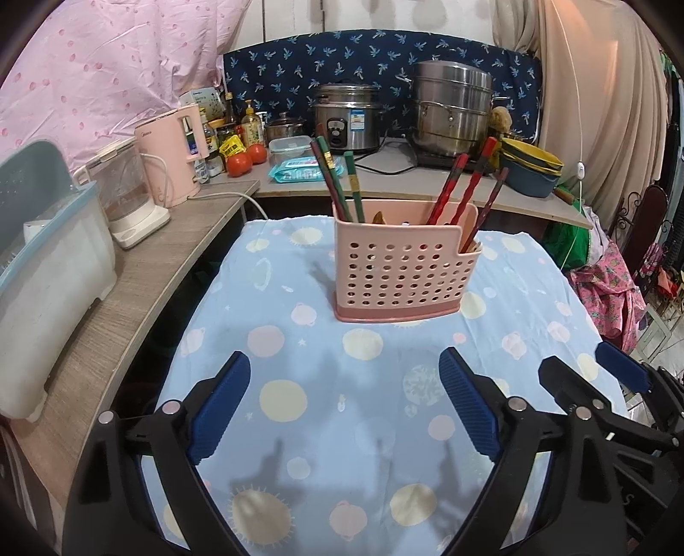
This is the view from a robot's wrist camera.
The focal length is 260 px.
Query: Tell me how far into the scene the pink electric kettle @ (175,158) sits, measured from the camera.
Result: 50.8 cm
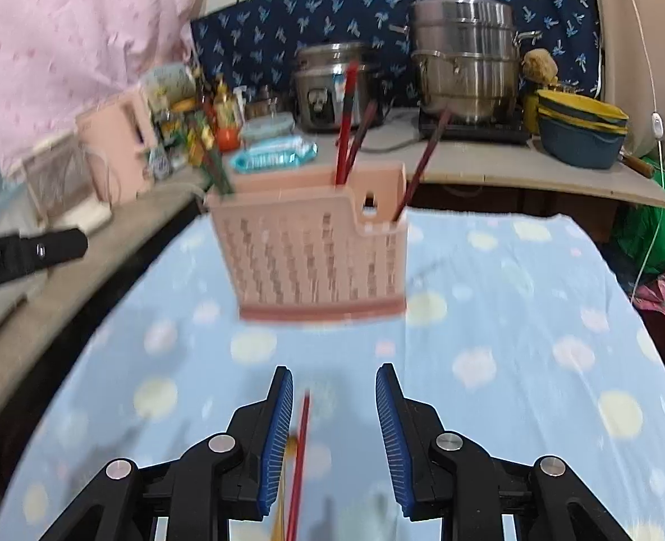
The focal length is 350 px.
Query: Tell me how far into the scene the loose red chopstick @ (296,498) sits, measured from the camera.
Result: 21.6 cm
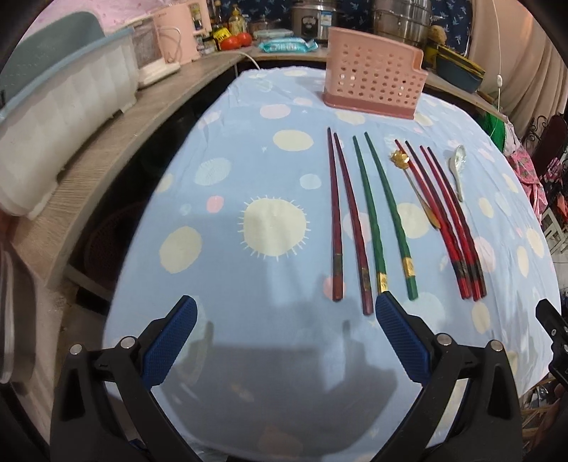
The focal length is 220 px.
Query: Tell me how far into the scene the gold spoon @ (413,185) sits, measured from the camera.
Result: 23.5 cm
